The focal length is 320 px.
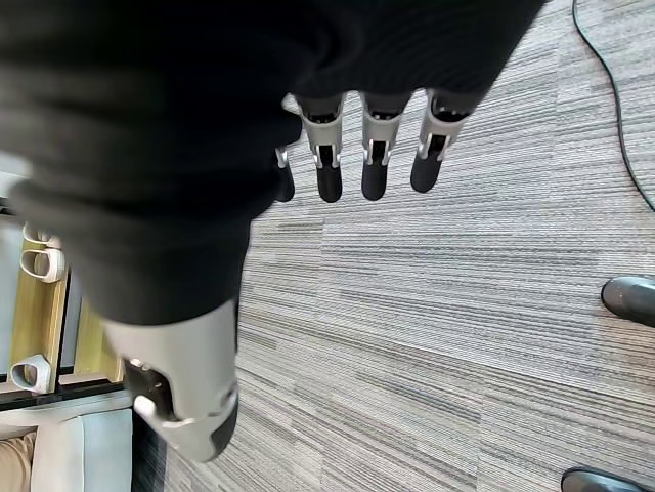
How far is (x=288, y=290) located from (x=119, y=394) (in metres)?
0.901

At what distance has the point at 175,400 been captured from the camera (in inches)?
2.83

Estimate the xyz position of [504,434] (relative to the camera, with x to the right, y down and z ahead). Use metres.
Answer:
(0.316, 0.283, 0.530)

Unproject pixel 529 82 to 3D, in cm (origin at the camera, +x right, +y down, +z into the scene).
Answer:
(36.5, -30.0, 54.0)

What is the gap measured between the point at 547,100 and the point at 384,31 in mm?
631

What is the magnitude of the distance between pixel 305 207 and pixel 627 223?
639 millimetres

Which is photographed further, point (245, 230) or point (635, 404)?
point (635, 404)

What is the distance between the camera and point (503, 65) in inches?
3.01

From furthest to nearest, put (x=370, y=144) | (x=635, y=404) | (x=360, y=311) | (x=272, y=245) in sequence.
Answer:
(x=272, y=245)
(x=360, y=311)
(x=635, y=404)
(x=370, y=144)

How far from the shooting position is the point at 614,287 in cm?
45.5

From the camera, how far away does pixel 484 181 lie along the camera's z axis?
582 mm

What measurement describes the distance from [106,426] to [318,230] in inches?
43.94

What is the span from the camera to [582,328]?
1.574 feet

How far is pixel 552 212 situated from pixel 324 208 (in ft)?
1.563

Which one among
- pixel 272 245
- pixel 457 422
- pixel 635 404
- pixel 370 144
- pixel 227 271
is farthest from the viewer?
pixel 272 245

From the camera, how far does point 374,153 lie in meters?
0.159

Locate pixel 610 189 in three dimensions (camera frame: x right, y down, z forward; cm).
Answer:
(43.7, -10.6, 46.9)

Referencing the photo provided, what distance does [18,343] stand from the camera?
1008 millimetres

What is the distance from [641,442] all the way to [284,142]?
0.633m

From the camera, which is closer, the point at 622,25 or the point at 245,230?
the point at 245,230

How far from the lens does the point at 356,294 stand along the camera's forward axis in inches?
29.31

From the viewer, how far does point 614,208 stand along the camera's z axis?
464 millimetres
